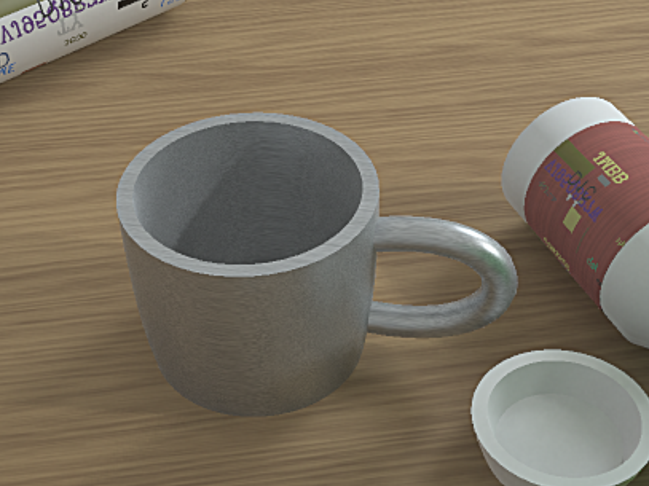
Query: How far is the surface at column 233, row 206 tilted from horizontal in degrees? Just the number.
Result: 87
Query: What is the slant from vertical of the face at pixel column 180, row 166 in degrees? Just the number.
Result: 0
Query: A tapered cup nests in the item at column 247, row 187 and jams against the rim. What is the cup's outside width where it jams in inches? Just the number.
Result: 2.5
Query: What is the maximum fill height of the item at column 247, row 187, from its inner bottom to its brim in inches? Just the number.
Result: 2.2
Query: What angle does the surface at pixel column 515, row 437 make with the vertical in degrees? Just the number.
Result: 90
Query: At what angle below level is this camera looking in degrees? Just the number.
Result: 41
